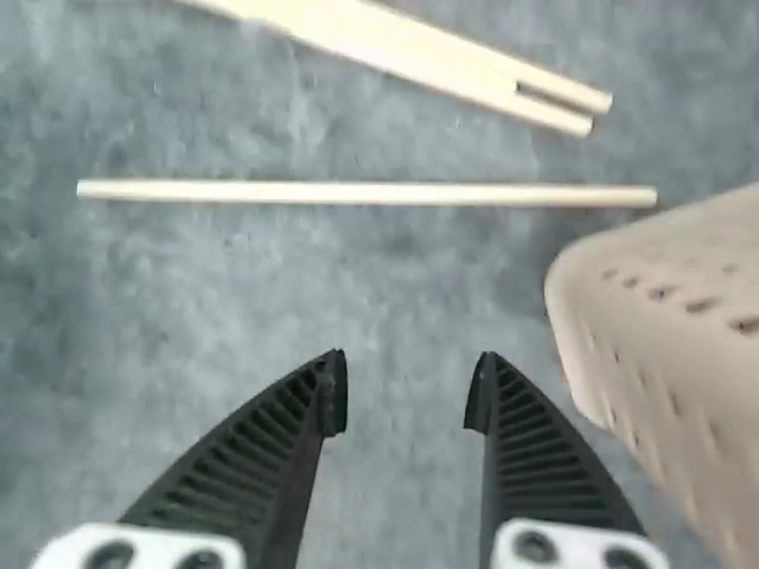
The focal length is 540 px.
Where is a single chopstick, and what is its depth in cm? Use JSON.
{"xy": [357, 193], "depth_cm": 19.2}
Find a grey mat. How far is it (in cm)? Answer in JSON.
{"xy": [179, 333], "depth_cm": 20.3}
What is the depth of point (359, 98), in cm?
18.7
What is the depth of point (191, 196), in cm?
19.2
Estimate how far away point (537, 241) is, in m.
0.195
